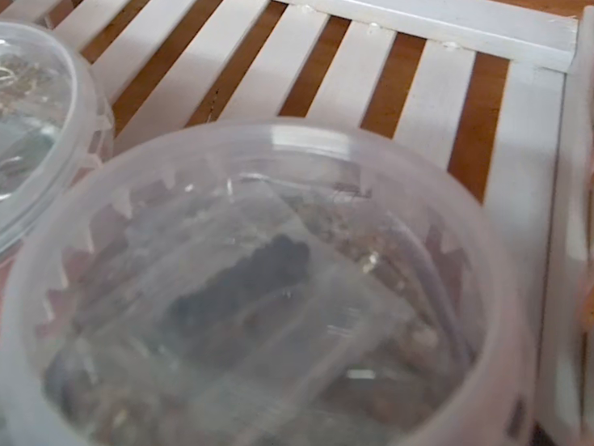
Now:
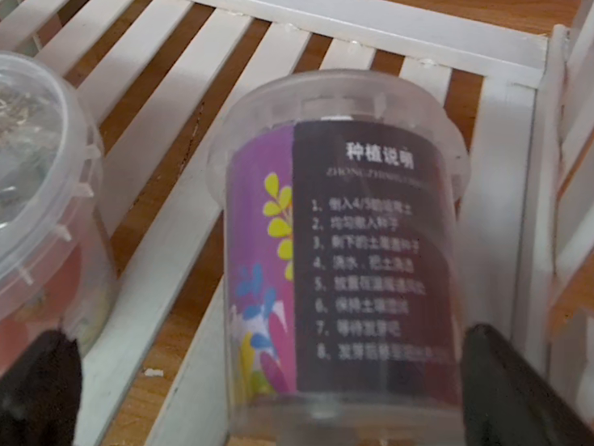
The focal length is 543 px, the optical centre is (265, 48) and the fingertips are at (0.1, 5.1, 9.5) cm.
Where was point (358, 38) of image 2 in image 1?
[378, 20]
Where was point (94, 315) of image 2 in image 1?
[106, 293]
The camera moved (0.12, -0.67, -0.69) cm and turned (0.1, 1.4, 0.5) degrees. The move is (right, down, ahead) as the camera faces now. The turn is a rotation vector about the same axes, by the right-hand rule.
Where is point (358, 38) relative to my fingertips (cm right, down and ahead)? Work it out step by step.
In image 1: (378, 20)
Lens distortion: small, but non-square pixels can throw off triangulation
Depth ≈ 23.9 cm
Right of the camera = (x - centre x) * depth / focal length = (358 - 265) * 23.9 / 543 = 4.1 cm
Down from the camera = (y - centre y) * depth / focal length = (38 - 48) * 23.9 / 543 = -0.4 cm
From the fingertips = (right, down, depth) - fingertips = (4.1, -0.4, 23.9) - (0.1, 5.1, 9.5) = (4.0, -5.5, 14.4) cm
Between the fingers? no
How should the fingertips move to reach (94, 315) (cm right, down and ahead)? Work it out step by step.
In image 1: (106, 293)
Lens distortion: small, but non-square pixels can throw off triangulation
Depth ≈ 15.2 cm
Right of the camera ≈ -4.8 cm
Down from the camera ≈ 7.0 cm
From the fingertips = (right, down, depth) - fingertips = (-4.8, 7.0, 15.2) - (0.1, 5.1, 9.5) = (-4.9, 1.9, 5.7) cm
Between the fingers? no
